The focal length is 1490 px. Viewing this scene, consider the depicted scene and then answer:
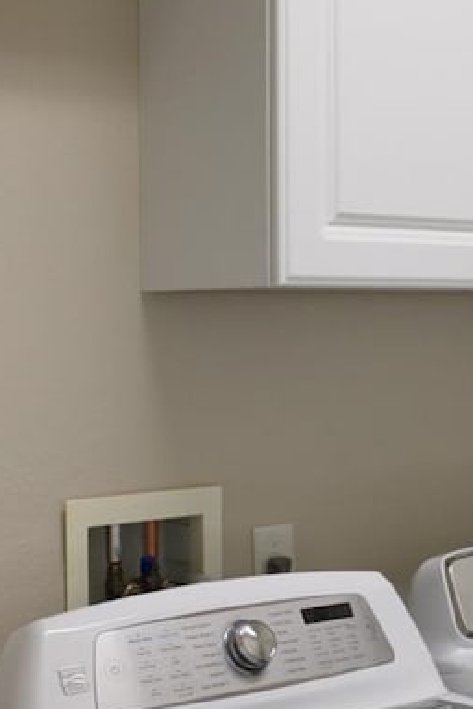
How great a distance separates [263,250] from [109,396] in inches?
14.3

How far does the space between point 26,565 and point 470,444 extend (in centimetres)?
84

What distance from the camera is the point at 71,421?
203 centimetres

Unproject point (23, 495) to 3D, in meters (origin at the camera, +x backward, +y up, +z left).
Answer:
(-1.98, -0.19, 0.28)

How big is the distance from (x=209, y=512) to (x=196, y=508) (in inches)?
0.9

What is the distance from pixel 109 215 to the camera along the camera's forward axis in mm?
2065

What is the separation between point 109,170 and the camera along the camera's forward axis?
2.07 meters

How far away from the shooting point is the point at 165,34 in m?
2.03

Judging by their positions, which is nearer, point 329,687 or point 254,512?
point 329,687

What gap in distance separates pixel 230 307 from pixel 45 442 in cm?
36

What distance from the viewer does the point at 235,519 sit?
2.19 meters

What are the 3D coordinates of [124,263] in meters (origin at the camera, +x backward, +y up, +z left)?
(-2.08, 0.12, 0.15)

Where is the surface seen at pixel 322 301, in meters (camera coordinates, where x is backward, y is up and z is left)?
(-2.29, 0.08, -0.13)

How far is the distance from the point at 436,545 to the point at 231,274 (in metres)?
0.75

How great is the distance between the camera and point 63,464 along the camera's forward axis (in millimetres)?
2020

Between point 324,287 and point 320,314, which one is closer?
point 324,287

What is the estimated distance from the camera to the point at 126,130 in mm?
2082

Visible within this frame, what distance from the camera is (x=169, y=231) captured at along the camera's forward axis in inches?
79.7

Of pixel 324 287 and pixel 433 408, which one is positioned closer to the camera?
pixel 324 287

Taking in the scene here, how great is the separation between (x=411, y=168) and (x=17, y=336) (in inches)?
21.8

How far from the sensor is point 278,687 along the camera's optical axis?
1.80 metres
